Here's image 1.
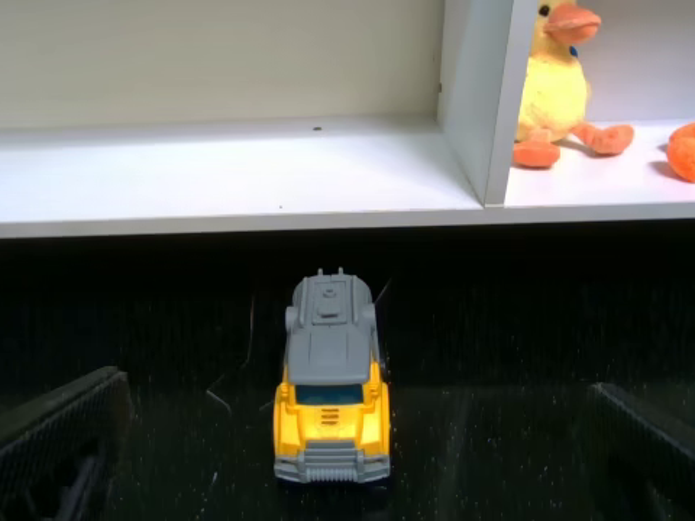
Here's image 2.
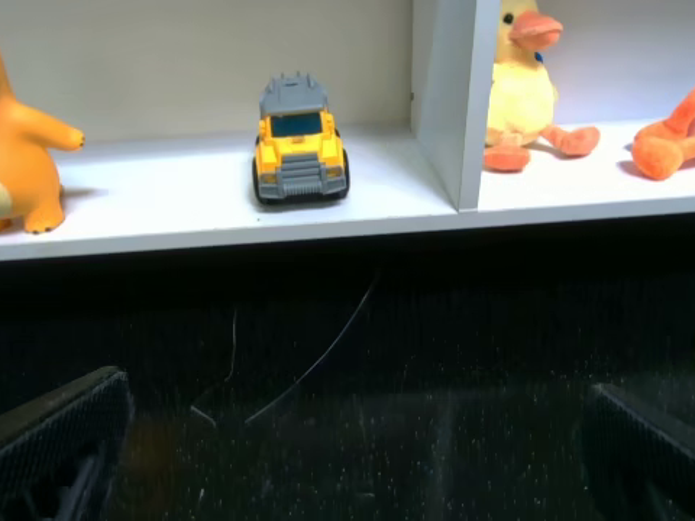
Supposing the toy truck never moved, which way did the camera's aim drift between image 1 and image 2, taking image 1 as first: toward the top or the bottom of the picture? The bottom.
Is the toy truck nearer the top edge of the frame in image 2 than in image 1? Yes.
